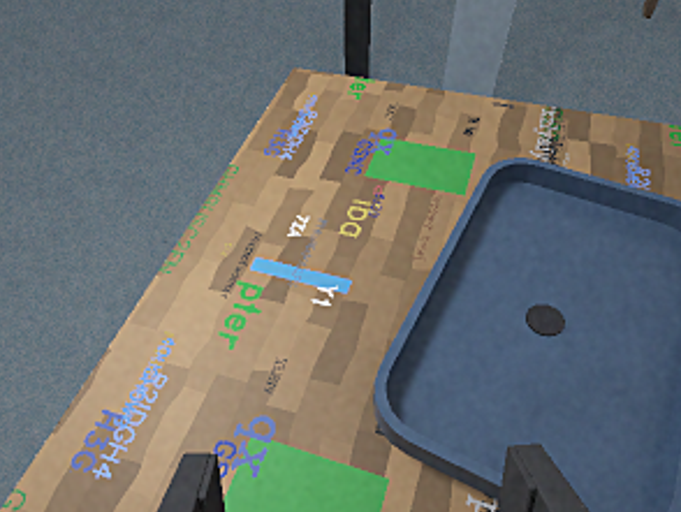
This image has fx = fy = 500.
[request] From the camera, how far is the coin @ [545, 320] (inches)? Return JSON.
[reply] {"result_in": 13.5}
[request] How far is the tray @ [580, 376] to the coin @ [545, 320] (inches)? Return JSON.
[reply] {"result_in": 1.7}
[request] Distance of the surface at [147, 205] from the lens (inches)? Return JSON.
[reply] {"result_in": 68.7}
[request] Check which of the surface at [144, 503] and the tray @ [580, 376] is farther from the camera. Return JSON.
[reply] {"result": "tray @ [580, 376]"}
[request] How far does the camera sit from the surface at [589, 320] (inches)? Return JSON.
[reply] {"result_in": 13.6}
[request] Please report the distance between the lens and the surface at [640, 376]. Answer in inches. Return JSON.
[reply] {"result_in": 12.5}
